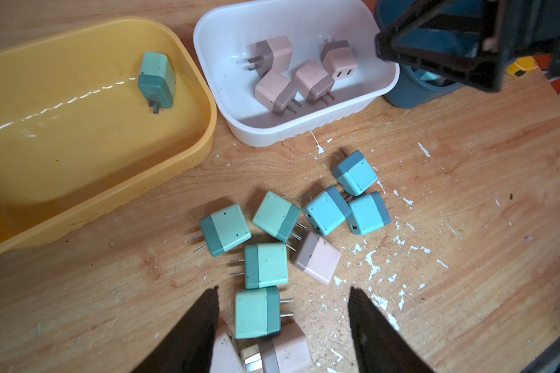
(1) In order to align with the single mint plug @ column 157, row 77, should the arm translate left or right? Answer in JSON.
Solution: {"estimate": "left"}
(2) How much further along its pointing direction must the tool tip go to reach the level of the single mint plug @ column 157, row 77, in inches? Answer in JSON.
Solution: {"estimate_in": 7.8}
